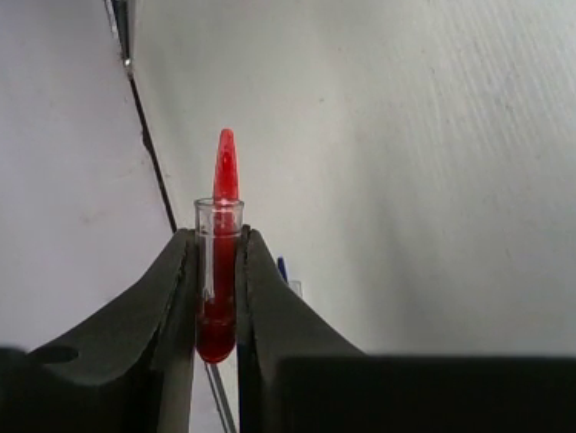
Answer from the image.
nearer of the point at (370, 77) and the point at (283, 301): the point at (283, 301)
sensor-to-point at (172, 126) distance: 15.8 inches
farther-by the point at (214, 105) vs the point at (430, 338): 2.1 inches
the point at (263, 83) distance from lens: 14.1 inches
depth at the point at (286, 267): 14.5 inches
